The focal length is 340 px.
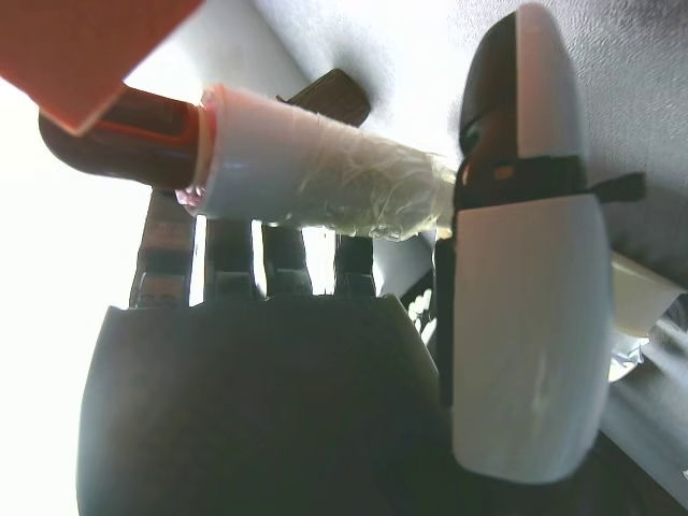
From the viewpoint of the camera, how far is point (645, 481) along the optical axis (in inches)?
22.43
